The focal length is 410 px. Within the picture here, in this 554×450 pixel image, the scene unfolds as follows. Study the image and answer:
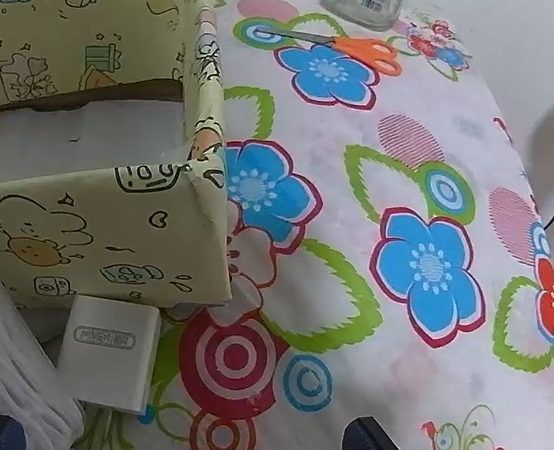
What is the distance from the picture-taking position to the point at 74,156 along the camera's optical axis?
21.8 cm

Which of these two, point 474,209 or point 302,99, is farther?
point 302,99

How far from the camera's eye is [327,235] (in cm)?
22.6

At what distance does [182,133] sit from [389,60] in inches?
8.43

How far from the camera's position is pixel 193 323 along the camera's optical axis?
18.5 cm

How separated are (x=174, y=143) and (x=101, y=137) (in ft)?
0.148

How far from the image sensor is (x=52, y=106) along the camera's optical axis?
9.32 inches

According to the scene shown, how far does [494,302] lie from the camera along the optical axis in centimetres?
22.8

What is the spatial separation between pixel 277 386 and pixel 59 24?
0.229 meters

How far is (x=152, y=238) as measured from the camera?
123 mm

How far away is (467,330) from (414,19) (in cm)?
36.2

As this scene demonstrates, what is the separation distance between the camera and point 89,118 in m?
0.235

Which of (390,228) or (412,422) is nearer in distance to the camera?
(412,422)

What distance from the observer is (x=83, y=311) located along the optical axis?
154mm

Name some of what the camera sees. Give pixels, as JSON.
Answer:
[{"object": "desk", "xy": [383, 417]}]

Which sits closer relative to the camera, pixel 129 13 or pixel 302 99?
pixel 129 13

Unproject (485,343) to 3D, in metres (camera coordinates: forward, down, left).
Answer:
(0.212, 0.061, -0.127)

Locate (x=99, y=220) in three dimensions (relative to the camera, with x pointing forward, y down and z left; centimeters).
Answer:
(11.2, -0.3, 5.2)
